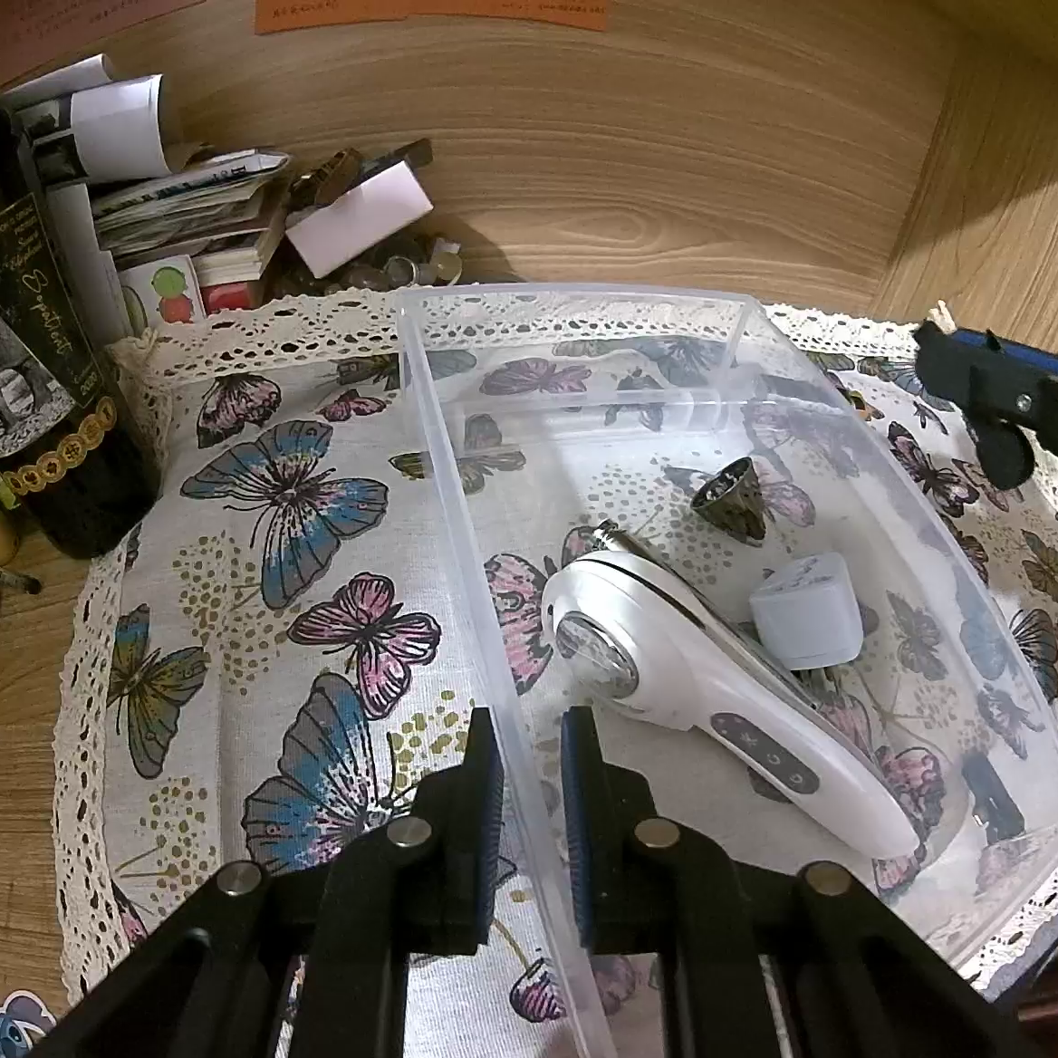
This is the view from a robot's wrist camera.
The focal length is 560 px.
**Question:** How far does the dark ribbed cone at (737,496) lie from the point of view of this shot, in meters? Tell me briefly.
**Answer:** From the lens, the dark ribbed cone at (737,496) is about 0.219 meters away.

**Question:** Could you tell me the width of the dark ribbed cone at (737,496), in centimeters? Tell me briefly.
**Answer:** Measured across, the dark ribbed cone at (737,496) comes to 3.1 centimeters.

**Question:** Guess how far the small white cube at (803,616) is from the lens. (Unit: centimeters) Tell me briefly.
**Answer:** The distance between the lens and the small white cube at (803,616) is 17.2 centimeters.

